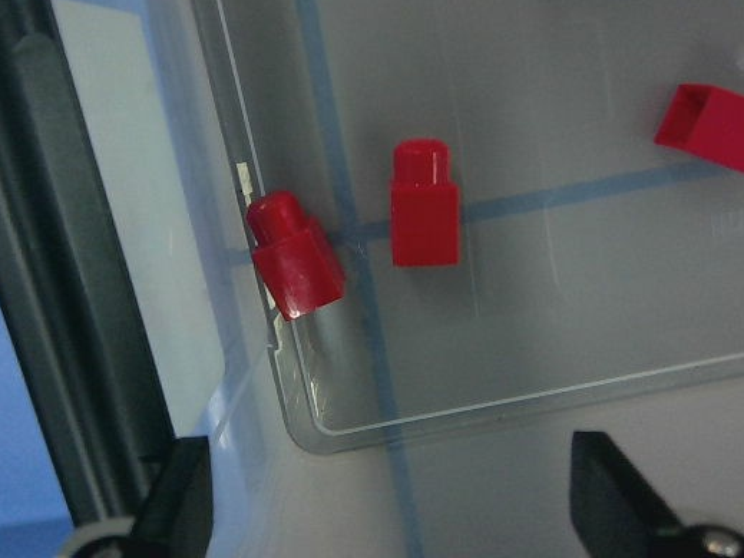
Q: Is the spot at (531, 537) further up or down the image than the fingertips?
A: down
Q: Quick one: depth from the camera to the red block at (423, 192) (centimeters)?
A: approx. 30.3 centimetres
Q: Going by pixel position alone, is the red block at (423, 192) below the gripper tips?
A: no
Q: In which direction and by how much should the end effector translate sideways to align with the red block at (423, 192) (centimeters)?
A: right: 2.6 centimetres
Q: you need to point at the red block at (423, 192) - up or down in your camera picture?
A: up
